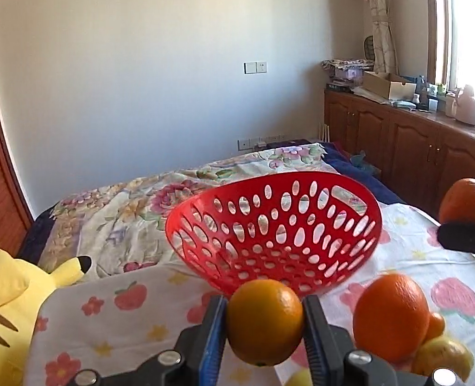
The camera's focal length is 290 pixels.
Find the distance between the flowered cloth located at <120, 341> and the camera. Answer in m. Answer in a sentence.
The camera is separated from the flowered cloth located at <120, 341> by 0.283m.
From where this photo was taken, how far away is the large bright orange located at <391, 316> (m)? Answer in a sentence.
From the viewpoint of this photo, the large bright orange located at <391, 316> is 0.204m away.
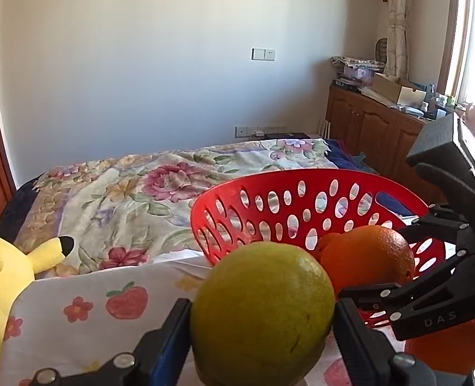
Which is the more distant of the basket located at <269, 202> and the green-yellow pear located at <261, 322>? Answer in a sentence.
Out of the basket located at <269, 202> and the green-yellow pear located at <261, 322>, the one further from the camera is the basket.
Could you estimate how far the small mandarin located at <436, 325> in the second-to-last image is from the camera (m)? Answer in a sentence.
As far as I can tell, the small mandarin located at <436, 325> in the second-to-last image is 0.221m from the camera.
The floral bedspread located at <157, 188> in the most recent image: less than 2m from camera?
yes
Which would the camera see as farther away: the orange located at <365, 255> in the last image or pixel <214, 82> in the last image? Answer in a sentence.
Between pixel <214, 82> in the last image and the orange located at <365, 255> in the last image, the one that lies farther from the camera is pixel <214, 82> in the last image.
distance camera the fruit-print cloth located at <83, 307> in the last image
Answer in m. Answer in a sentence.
The camera sees the fruit-print cloth located at <83, 307> in the last image at a depth of 0.261m.
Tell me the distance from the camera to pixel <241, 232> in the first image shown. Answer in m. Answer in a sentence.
Pixel <241, 232> in the first image shown sits 0.413m from the camera.
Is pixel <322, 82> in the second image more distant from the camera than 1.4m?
yes
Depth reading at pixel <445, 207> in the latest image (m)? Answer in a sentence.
Looking through the camera, pixel <445, 207> in the latest image is about 0.222m away.
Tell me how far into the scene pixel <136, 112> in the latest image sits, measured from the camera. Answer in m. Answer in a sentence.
The image puts pixel <136, 112> in the latest image at a depth of 1.857m.
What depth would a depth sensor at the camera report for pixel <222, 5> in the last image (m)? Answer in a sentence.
Pixel <222, 5> in the last image lies at roughly 1.624m from the camera.
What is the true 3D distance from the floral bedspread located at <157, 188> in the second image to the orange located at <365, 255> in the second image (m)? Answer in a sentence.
From the floral bedspread located at <157, 188> in the second image to the orange located at <365, 255> in the second image it is 0.928m.
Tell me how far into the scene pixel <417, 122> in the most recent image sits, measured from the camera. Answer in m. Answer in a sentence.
The depth at pixel <417, 122> in the most recent image is 1.371m.
